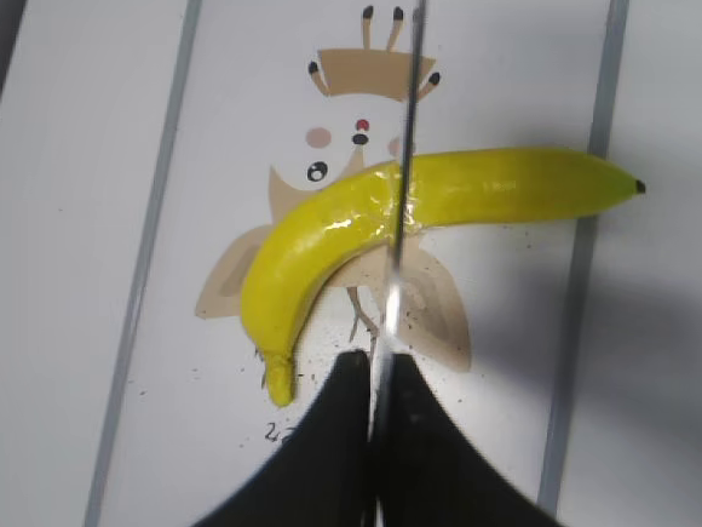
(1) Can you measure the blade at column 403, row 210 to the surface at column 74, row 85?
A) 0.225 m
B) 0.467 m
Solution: A
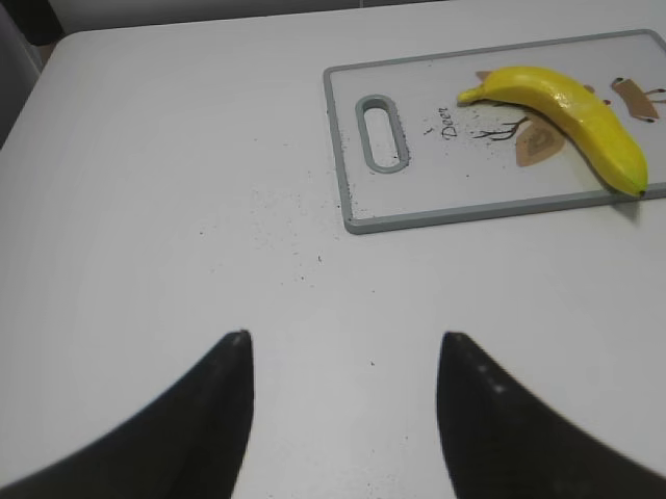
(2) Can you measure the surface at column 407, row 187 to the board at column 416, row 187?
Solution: 0.008 m
